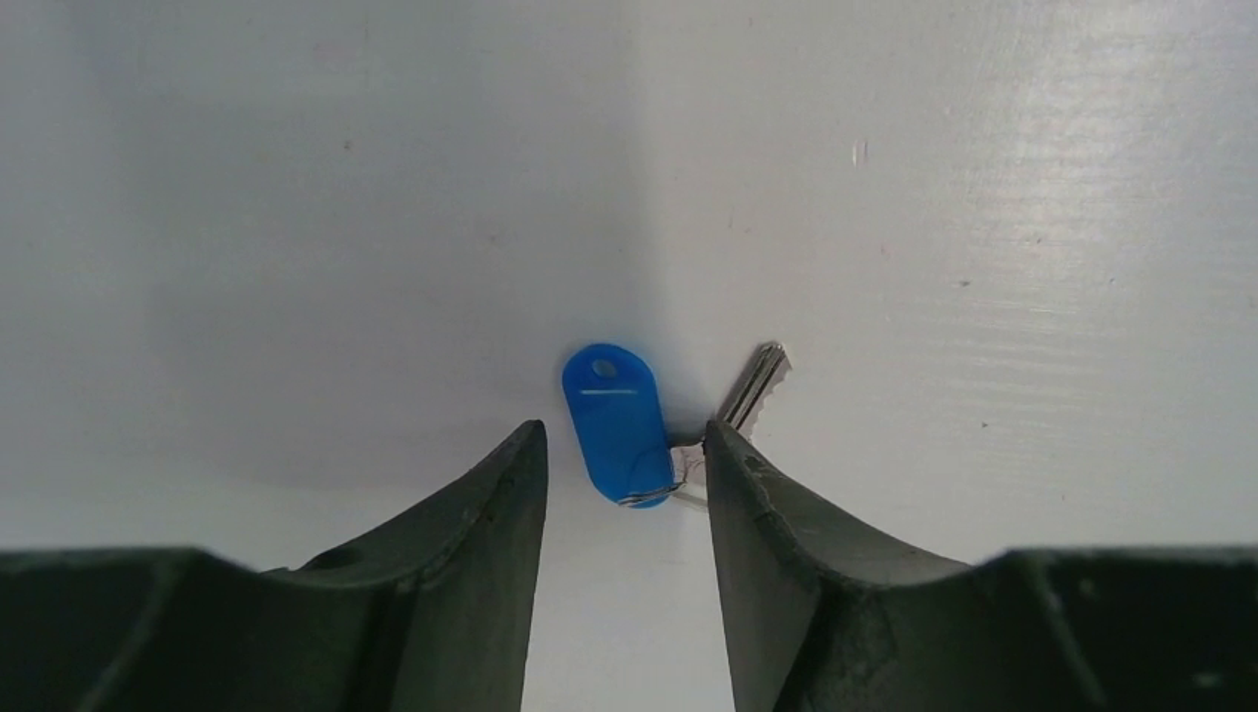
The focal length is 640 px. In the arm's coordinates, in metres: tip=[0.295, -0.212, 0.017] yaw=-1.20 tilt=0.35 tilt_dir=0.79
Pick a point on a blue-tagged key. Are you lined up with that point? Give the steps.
Blue-tagged key: pixel (608, 381)
Spot straight below the gripper: (627, 426)
Offset right in the picture ≈ -0.004 m
Offset up in the picture ≈ 0.012 m
Picture right, in the arm's axes = (cos(yaw), sin(yaw)) = (cos(-1.20), sin(-1.20)) = (0.362, -0.932)
Picture up, in the arm's axes = (-sin(yaw), cos(yaw)) = (0.932, 0.362)
Move = offset right × picture right + offset up × picture up = -0.004 × (0.362, -0.932) + 0.012 × (0.932, 0.362) = (0.010, 0.008) m
Goal = tip + move = (0.295, -0.212) + (0.010, 0.008) = (0.305, -0.204) m
Length of the move = √(0.010² + 0.008²) = 0.013 m
Lined up (within 0.02 m)? 0.013 < 0.02, so yes
